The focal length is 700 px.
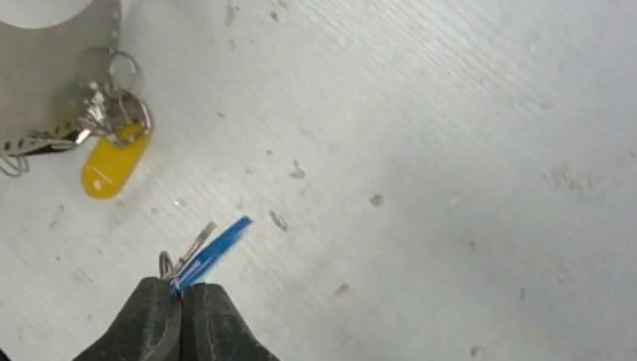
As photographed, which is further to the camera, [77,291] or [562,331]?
[77,291]

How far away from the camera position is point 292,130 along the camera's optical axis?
0.321 metres

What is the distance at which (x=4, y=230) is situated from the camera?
1.132 ft

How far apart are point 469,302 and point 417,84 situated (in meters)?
0.096

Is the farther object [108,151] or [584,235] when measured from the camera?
[108,151]

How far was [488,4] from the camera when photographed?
12.10 inches

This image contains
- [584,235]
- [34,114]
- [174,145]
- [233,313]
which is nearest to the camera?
[233,313]

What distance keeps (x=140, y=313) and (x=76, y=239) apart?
9.51 inches

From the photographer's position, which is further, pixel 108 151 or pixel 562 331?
pixel 108 151

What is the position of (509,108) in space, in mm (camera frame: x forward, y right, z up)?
(308, 77, 30)

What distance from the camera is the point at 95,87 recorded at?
308mm

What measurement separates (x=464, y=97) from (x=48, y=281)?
0.219m

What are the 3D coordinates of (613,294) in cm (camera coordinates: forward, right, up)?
(30.6, 11.8, -4.7)

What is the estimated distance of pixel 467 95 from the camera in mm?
310

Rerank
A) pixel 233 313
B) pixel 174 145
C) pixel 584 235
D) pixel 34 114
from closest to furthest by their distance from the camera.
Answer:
1. pixel 233 313
2. pixel 34 114
3. pixel 584 235
4. pixel 174 145

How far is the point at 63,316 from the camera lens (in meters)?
0.342

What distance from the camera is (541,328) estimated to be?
31.0 cm

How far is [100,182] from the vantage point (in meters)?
0.334

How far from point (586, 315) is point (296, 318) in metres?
0.121

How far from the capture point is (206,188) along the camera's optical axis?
12.91 inches

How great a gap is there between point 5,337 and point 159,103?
6.00 inches

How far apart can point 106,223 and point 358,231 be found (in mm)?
123

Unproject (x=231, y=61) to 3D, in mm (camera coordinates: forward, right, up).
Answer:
(323, -41, 55)
